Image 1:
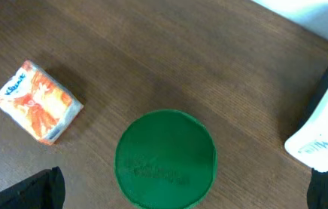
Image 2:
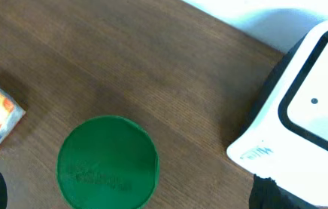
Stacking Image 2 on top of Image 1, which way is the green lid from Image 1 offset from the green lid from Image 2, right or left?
right
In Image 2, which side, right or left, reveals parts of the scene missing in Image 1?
right
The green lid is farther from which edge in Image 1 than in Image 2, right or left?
left
